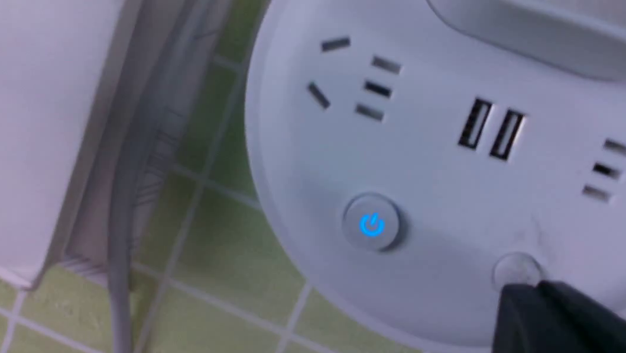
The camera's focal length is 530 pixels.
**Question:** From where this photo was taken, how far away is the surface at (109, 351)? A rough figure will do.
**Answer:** 0.20 m.

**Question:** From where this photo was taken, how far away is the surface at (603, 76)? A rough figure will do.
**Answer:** 0.13 m.

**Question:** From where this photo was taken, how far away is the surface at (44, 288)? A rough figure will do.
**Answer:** 0.20 m.

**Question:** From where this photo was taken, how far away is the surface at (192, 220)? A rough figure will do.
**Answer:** 0.19 m.

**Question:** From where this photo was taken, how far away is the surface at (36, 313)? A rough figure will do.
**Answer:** 0.21 m.

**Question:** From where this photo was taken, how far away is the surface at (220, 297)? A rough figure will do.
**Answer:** 0.19 m.

